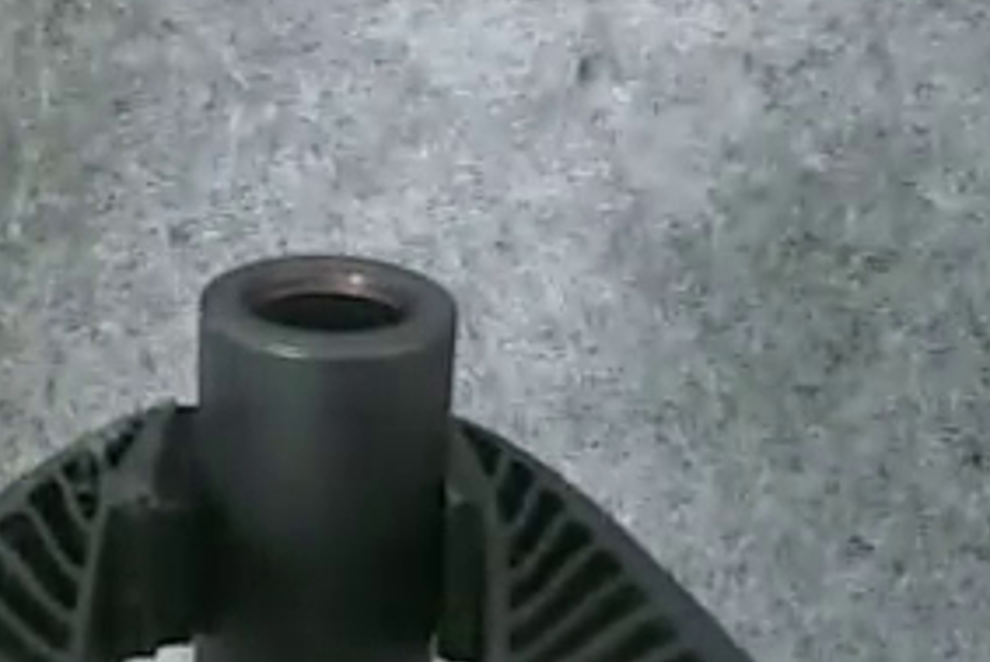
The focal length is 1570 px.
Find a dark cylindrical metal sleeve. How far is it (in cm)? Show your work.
Location: (327, 355)
Edge pixels: (212, 514), (439, 528)
Apparent size = sqrt((439 - 212)**2 + (528 - 514)**2) = 227 px
Physical size ~ 1.8 cm
Distance from the camera = focal length * physical size / apparent size = 1570 * 1.8 / 227 = 12.4 cm
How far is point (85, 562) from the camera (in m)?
0.111
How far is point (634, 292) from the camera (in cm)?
23.6
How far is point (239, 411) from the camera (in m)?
0.118
